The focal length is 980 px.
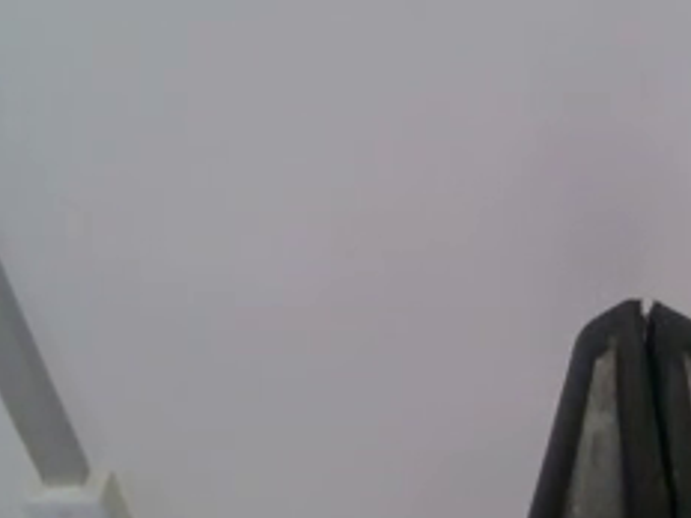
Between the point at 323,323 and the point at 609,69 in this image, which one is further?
the point at 323,323

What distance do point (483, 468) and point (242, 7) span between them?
0.436m

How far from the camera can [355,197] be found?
716 mm

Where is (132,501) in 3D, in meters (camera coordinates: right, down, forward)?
(-0.191, 0.224, 0.940)

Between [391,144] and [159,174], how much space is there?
163 millimetres

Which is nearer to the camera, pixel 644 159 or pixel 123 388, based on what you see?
pixel 644 159

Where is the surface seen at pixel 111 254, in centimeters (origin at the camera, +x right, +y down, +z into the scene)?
(-16.5, 0.0, 77.8)

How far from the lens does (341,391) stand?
0.825m

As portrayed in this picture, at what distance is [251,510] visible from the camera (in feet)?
3.050

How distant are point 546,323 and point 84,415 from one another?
0.399 meters

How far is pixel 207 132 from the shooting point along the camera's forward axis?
0.706 metres

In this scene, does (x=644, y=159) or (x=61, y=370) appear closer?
(x=644, y=159)

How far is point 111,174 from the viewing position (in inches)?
29.00

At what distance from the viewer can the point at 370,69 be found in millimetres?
661

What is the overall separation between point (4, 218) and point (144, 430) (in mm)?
214

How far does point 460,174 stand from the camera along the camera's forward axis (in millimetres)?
694

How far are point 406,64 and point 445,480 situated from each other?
15.50 inches

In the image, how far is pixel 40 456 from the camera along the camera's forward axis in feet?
2.907

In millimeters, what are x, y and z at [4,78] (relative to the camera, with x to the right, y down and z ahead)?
(-211, -112, 709)

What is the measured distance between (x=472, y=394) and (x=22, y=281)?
0.350m

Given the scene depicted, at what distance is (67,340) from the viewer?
83.4cm
